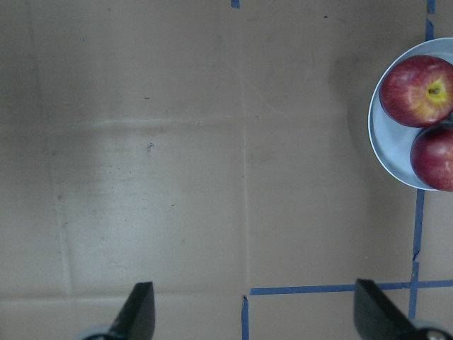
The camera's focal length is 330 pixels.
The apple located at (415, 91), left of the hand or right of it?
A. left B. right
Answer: B
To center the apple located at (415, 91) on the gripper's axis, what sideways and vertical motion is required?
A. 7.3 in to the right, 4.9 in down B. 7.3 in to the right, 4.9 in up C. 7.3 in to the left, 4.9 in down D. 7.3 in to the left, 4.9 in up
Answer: B
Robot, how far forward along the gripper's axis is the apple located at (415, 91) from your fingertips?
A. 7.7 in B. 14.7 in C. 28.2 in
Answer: A
